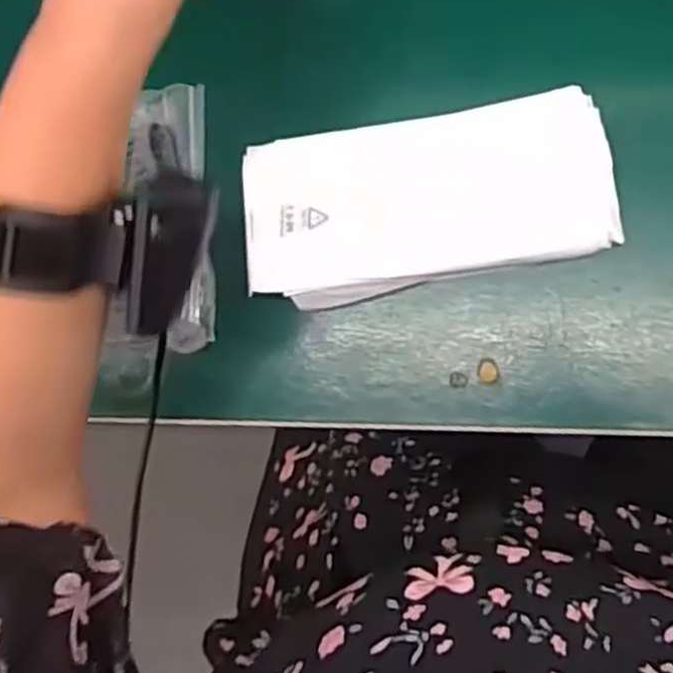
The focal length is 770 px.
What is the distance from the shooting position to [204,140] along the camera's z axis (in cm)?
45.2

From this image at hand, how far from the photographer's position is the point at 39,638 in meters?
0.276

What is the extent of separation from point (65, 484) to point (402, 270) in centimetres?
17.9

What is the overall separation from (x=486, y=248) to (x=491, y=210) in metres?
0.020

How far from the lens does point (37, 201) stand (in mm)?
302

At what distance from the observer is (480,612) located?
0.271m

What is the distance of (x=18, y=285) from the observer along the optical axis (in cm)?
31.2

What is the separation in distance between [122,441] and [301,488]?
0.441 feet

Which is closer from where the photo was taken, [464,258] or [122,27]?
[122,27]

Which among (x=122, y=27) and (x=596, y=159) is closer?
(x=122, y=27)

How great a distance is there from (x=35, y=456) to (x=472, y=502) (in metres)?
0.212

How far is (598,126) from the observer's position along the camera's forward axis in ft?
1.246

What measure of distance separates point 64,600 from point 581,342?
251 millimetres

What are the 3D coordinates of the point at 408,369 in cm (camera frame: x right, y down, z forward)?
(4.1, 1.4, 41.4)

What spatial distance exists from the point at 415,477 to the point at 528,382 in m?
0.093

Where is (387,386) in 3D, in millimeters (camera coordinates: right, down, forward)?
(30, 23, 418)

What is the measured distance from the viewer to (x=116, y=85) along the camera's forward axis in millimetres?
300

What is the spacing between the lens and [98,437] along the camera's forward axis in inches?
17.20

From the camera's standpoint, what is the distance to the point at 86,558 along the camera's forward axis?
0.988 feet

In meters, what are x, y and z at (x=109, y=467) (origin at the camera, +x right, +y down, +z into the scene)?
(-0.115, 0.063, 0.441)
